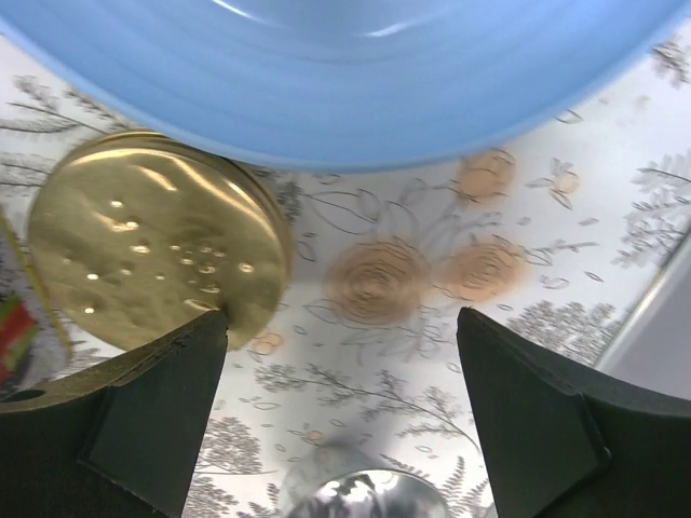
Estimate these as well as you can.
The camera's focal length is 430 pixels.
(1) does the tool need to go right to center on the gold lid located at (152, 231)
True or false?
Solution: False.
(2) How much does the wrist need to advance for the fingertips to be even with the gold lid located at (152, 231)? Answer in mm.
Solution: 7 millimeters.
